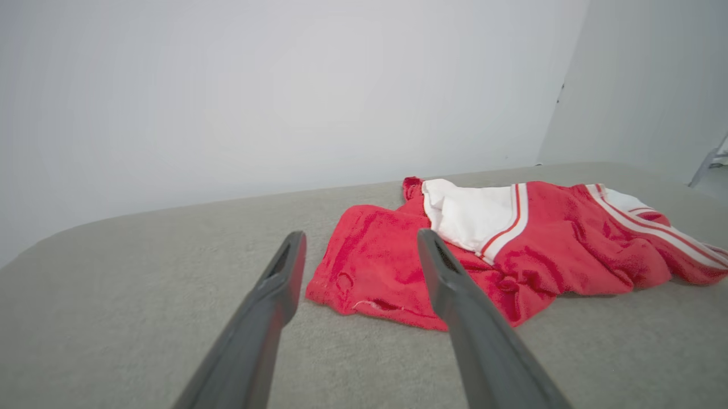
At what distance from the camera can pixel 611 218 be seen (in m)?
0.31

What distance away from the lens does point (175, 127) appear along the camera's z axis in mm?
456

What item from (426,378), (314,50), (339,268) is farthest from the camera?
(314,50)

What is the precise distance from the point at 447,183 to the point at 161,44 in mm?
455

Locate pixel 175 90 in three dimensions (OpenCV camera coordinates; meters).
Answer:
(-0.291, -0.166, 0.428)

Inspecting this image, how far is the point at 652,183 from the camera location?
466 millimetres

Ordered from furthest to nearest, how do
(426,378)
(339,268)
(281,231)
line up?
(281,231) > (339,268) > (426,378)

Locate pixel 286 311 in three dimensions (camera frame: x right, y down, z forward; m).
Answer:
(-0.021, 0.032, 0.078)

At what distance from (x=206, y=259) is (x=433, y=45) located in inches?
20.29

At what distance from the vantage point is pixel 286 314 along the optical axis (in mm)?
78

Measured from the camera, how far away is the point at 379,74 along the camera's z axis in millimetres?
514

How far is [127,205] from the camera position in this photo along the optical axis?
498 millimetres

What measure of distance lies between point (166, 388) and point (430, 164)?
1.912 ft

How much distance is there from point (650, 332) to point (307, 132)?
0.52 m

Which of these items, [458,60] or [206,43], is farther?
[458,60]

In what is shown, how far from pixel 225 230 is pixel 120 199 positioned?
295mm

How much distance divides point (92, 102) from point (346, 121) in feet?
1.31

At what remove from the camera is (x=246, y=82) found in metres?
0.45

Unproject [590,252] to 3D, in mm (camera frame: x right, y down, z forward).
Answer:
(221, 54, 263)

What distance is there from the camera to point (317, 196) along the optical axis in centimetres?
42.5

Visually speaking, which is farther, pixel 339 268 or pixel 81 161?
pixel 81 161

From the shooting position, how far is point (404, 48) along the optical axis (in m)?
0.51
